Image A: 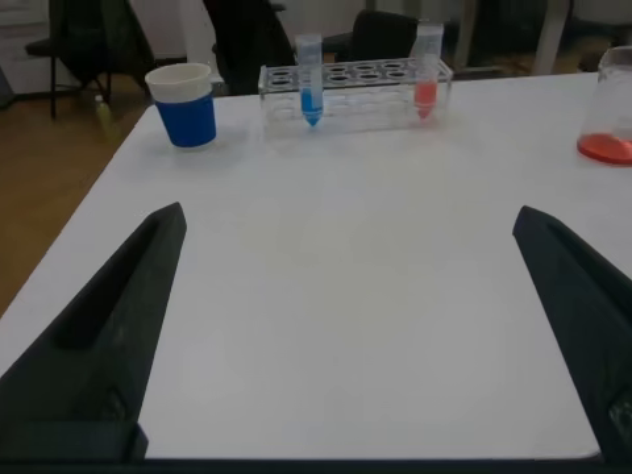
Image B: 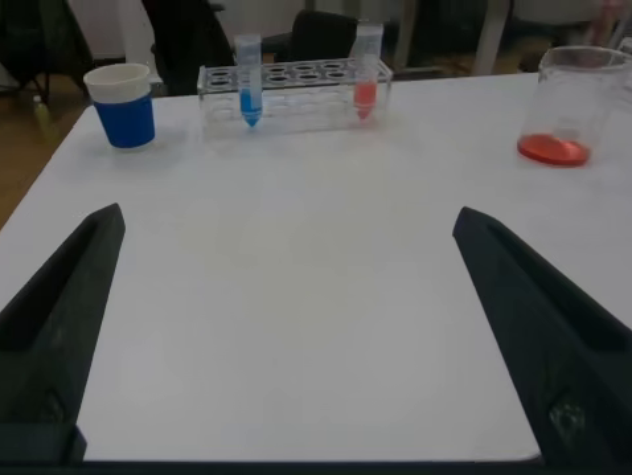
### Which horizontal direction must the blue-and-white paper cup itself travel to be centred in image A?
Right.

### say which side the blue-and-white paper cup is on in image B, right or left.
Left.

